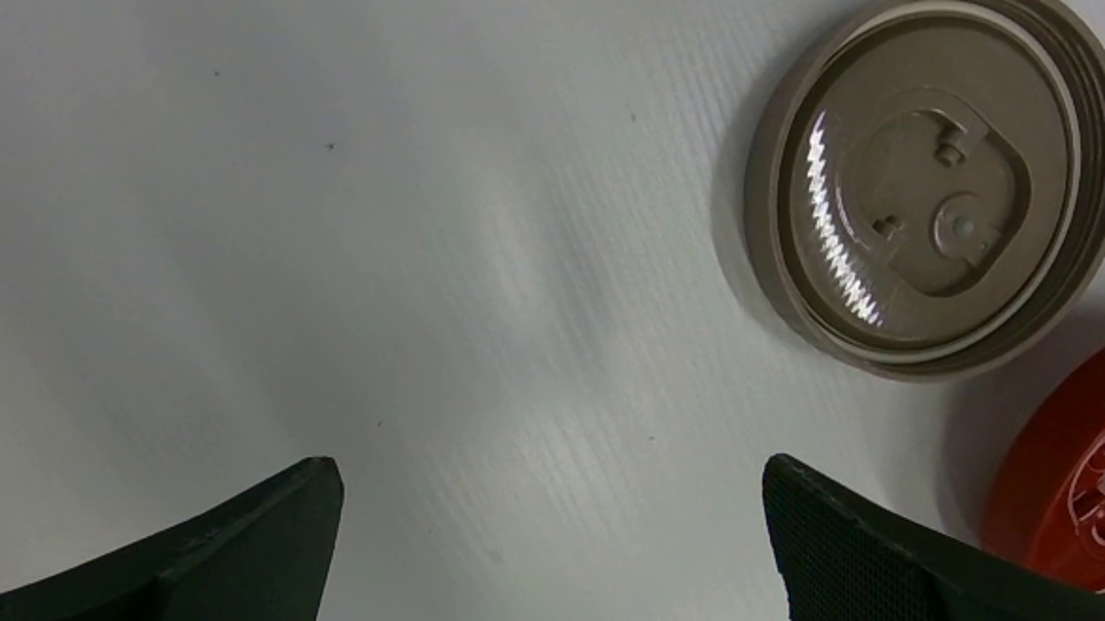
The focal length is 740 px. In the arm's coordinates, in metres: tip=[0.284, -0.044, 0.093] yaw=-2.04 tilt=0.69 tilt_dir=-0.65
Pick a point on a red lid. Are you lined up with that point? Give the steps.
Red lid: pixel (1060, 507)
Going straight down, the gripper lands at: (512, 397)
Offset right in the picture ≈ 0.164 m
Offset up in the picture ≈ -0.034 m
Picture right, in the arm's axes = (cos(yaw), sin(yaw)) = (cos(-2.04), sin(-2.04)) = (-0.452, -0.892)
Picture up, in the arm's axes = (-sin(yaw), cos(yaw)) = (0.892, -0.452)
Move = offset right · picture right + offset up · picture up = 0.164 · (-0.452, -0.892) + (-0.034) · (0.892, -0.452) = (-0.104, -0.131) m
New position = tip + move = (0.284, -0.044) + (-0.104, -0.131) = (0.180, -0.175) m
Distance to move = √((-0.104)² + (-0.131)²) = 0.167 m
Lined up (within 0.02 m)? 0.167 ≥ 0.02, so no
